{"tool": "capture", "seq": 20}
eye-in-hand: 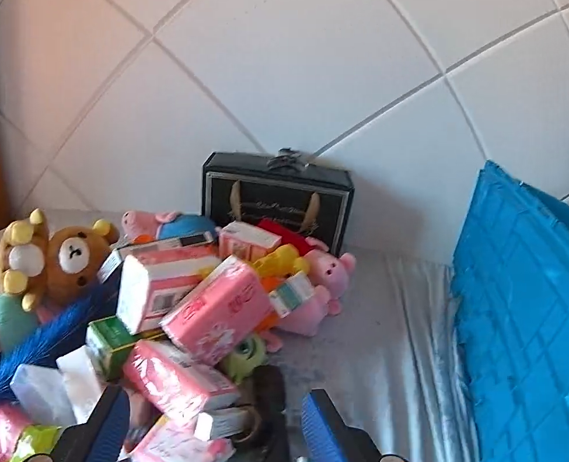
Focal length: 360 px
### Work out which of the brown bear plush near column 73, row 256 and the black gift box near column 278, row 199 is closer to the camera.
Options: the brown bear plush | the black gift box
the brown bear plush

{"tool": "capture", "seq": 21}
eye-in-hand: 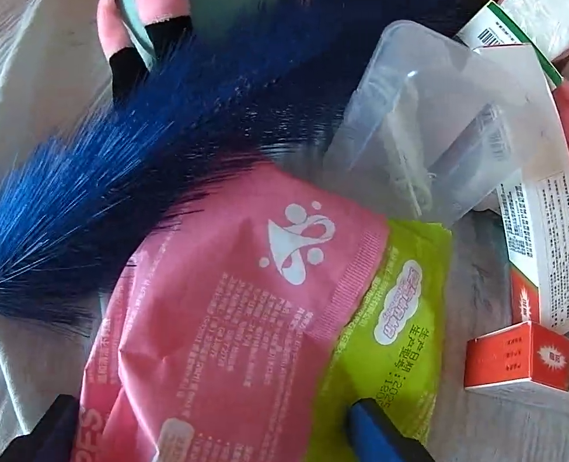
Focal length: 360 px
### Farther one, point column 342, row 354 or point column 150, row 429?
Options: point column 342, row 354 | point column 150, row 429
point column 342, row 354

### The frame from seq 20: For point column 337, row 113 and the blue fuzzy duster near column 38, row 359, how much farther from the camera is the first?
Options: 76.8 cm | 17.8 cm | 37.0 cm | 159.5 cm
37.0 cm

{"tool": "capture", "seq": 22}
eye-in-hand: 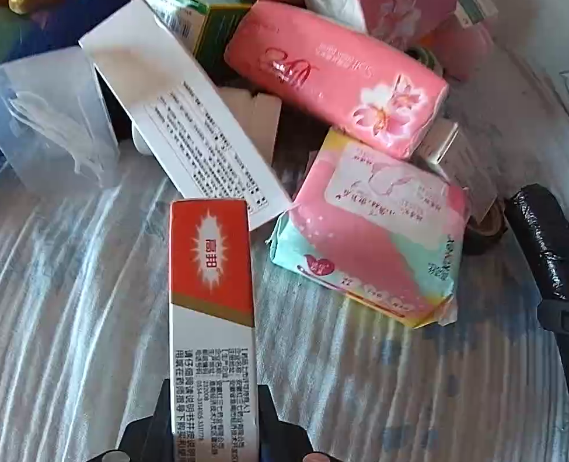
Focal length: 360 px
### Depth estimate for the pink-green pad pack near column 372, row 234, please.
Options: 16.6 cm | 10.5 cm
16.6 cm

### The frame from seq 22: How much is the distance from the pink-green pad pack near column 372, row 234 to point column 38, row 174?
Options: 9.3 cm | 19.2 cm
19.2 cm

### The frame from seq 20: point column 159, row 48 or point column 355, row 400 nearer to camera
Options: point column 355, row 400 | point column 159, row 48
point column 355, row 400

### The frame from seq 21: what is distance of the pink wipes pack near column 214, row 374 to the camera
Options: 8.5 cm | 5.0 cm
8.5 cm

